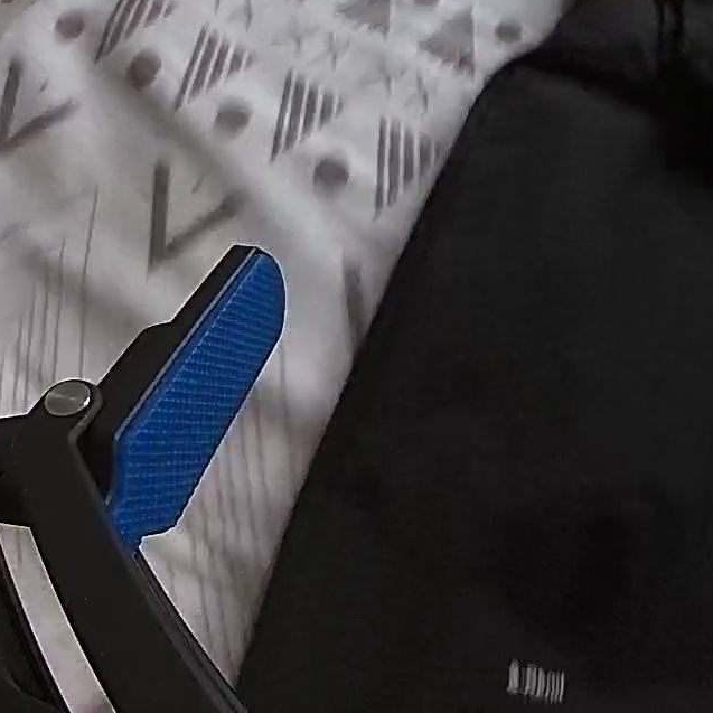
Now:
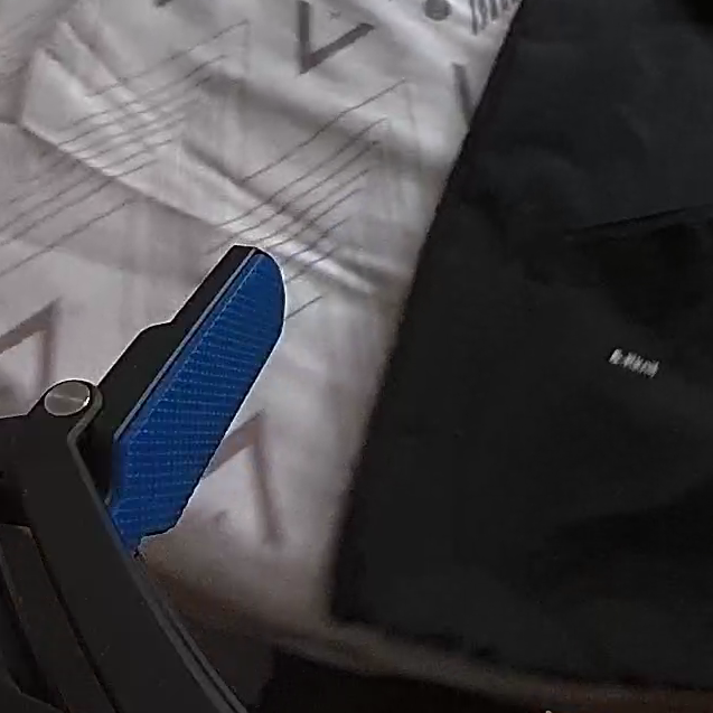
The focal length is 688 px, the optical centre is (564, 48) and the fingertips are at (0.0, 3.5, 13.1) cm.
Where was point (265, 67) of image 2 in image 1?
[109, 260]
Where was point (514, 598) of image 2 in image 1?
out of view
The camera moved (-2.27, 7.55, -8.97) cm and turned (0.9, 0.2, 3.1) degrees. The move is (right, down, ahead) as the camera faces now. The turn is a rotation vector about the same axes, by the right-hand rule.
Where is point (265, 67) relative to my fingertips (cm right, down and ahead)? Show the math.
Match in image 1: (109, 260)
Lens distortion: too large to triangulate
Depth ≈ 27.8 cm
Right of the camera ≈ -12.9 cm
Down from the camera ≈ 0.8 cm
From the fingertips = (right, down, depth) - fingertips = (-12.9, 0.8, 27.8) - (0.0, 3.5, 13.1) = (-12.9, -2.7, 14.7) cm
Between the fingers? no
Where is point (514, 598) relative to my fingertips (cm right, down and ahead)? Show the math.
Match in image 1: out of view, so can't triangulate
Depth ≈ 13.8 cm
Right of the camera ≈ -1.3 cm
Down from the camera ≈ 14.5 cm
From the fingertips = (right, down, depth) - fingertips = (-1.3, 14.5, 13.8) - (0.0, 3.5, 13.1) = (-1.3, 11.0, 0.7) cm
Between the fingers? no
